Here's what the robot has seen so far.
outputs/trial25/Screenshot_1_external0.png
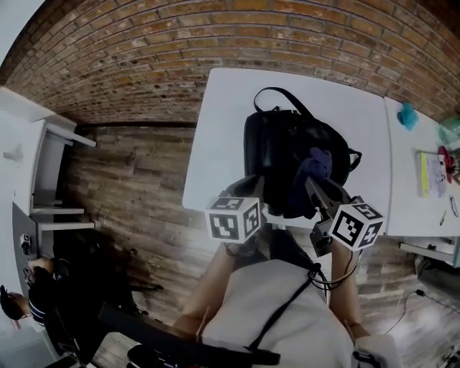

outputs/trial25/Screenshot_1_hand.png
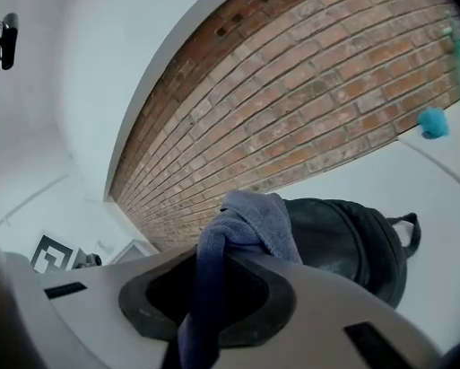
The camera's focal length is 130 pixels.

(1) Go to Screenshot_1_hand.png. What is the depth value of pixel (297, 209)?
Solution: About 10.2 inches from the camera.
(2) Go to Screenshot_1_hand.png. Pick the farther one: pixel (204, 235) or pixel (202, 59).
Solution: I think pixel (202, 59).
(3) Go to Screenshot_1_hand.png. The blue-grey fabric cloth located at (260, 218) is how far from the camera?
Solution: Estimated at 4.4 inches.
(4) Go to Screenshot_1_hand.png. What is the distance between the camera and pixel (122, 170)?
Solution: The depth is 40.9 inches.
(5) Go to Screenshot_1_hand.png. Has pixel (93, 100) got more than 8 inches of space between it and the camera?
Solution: yes
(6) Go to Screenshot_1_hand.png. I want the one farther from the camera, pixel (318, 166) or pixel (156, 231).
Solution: The more distant is pixel (156, 231).
